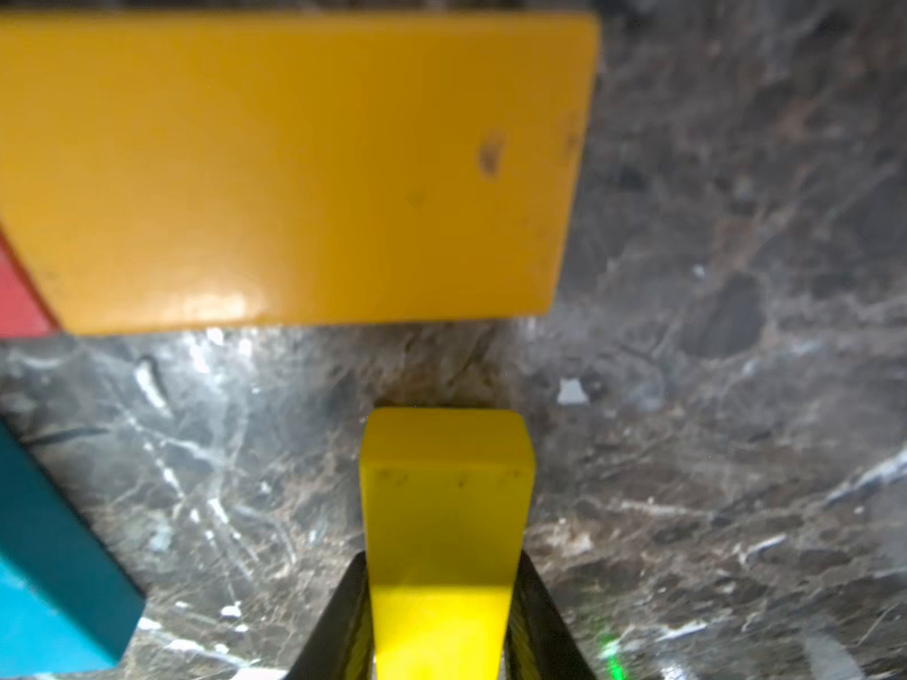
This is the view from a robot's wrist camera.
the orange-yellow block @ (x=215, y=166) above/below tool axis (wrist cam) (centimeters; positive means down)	-8.6
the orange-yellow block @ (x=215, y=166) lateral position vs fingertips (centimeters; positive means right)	-2.2
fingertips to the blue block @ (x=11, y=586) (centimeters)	8.6
